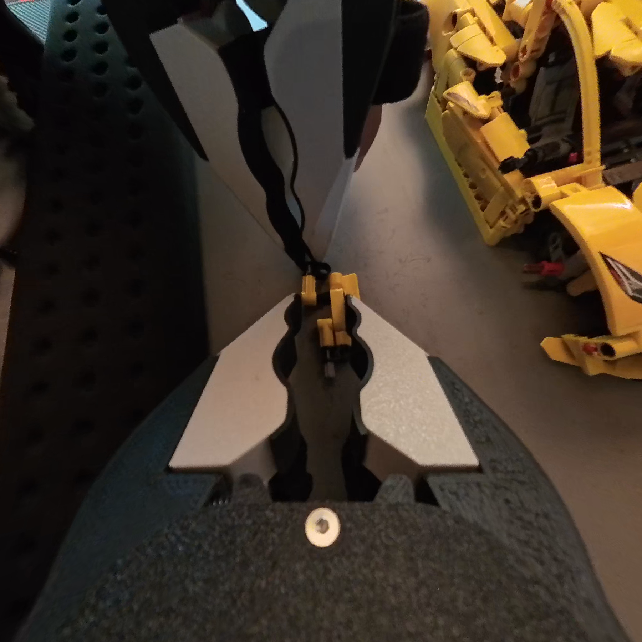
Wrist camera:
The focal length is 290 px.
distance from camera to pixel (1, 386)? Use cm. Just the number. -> 14.2
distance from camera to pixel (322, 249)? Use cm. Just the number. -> 14.8
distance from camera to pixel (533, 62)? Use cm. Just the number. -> 13.7
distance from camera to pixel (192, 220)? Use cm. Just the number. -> 18.0
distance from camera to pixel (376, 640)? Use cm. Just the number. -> 3.7
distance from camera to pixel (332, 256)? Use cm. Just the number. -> 16.8
